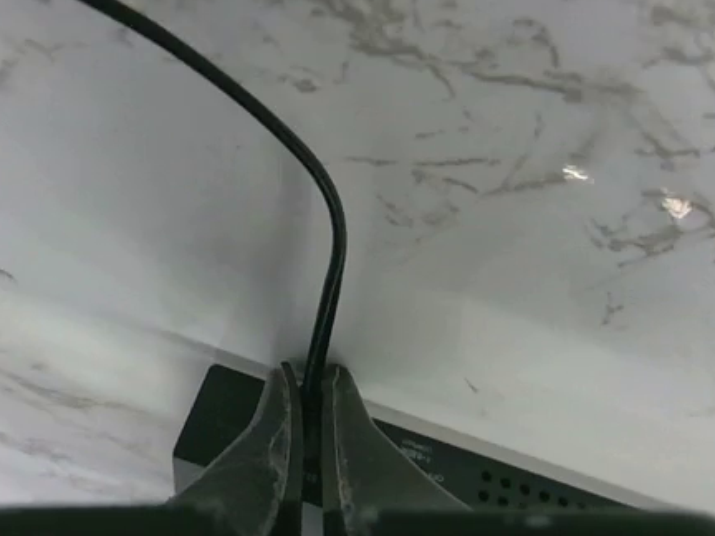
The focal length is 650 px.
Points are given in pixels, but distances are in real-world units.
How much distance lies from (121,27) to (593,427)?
4.60 inches

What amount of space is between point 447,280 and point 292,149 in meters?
0.04

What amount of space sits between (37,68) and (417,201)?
0.06 metres

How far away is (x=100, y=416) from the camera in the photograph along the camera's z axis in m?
0.21

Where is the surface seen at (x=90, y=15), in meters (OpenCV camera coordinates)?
(-0.036, -0.034, 0.087)

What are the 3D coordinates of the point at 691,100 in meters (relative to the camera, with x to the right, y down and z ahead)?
(0.038, -0.019, 0.076)

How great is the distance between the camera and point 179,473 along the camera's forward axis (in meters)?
0.15

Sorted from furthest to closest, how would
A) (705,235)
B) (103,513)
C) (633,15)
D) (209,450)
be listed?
(209,450), (705,235), (633,15), (103,513)

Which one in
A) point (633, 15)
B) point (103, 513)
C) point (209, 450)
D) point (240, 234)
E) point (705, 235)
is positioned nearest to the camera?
point (103, 513)

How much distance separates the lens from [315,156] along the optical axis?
3.81 inches

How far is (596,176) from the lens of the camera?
87mm

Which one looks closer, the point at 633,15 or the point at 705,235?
the point at 633,15

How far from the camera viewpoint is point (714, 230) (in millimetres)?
90

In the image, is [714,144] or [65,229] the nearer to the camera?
[714,144]

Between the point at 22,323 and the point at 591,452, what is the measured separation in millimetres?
148

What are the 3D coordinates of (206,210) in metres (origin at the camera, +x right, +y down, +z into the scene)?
(-0.027, -0.010, 0.113)

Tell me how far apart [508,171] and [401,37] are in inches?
0.95

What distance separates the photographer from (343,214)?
105 millimetres

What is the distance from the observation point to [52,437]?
0.25m

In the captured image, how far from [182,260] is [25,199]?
1.30 inches

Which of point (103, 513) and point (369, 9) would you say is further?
point (369, 9)

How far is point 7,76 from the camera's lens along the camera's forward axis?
0.326ft

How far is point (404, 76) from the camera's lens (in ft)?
0.27
